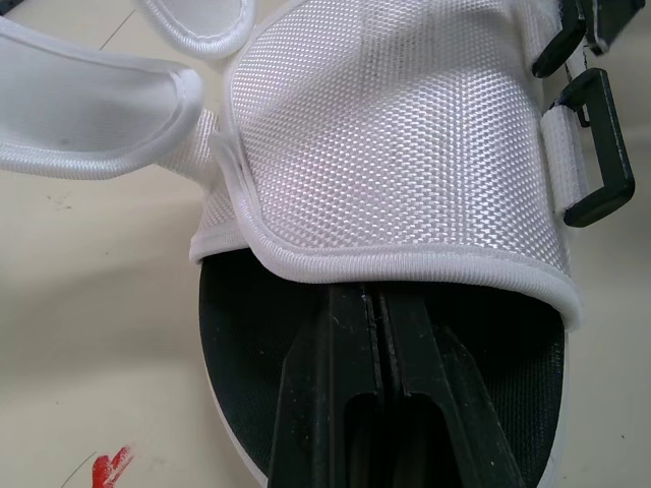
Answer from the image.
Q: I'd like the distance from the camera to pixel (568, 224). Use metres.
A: about 0.088 m
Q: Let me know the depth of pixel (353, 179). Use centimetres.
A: about 8.5 cm
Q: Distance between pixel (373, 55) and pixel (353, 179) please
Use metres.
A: about 0.034 m
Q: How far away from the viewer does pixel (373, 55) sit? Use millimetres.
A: about 96 mm
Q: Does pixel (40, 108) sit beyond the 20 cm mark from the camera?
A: no
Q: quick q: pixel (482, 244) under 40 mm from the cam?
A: no
